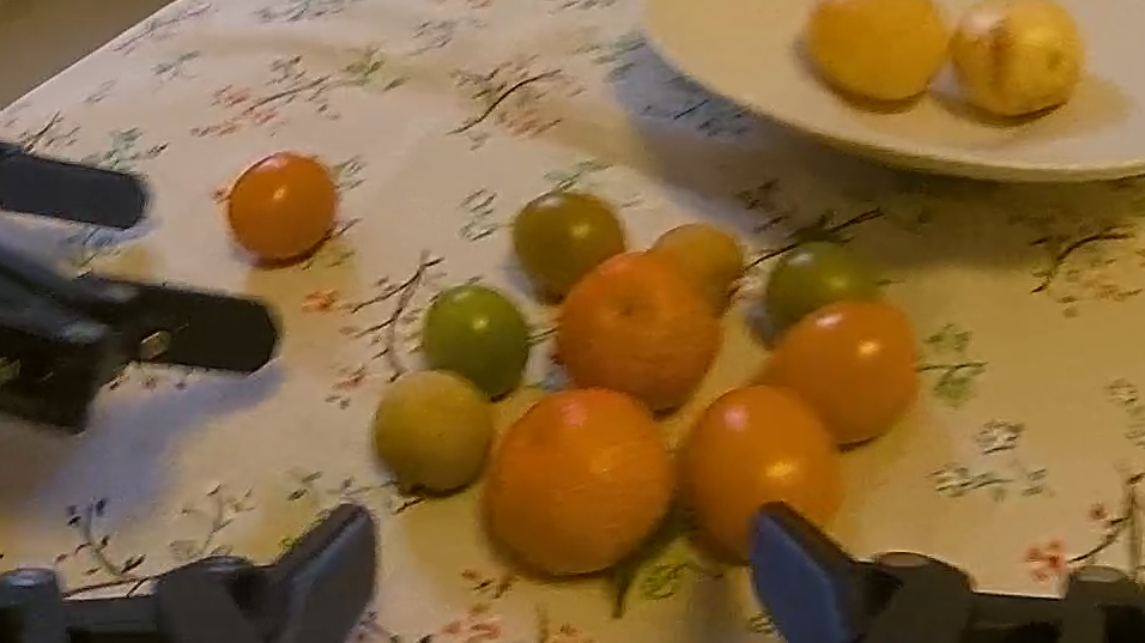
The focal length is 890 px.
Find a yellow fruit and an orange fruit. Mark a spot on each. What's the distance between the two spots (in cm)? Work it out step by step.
Yellow fruit: pixel (879, 38), depth ≈ 27.7 cm
Orange fruit: pixel (580, 481), depth ≈ 16.8 cm
Gap in the image plane ≈ 16.2 cm
Depth gap = 27.7 - 16.8 = 10.9 cm
Distance = √(gap in the image plane² + depth gap²) = √(16.2² + 10.9²) = 19.5 cm
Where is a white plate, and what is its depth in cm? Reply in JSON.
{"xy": [726, 11], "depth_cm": 31.3}
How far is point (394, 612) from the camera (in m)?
0.176
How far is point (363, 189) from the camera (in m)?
0.285
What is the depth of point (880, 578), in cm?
9.4
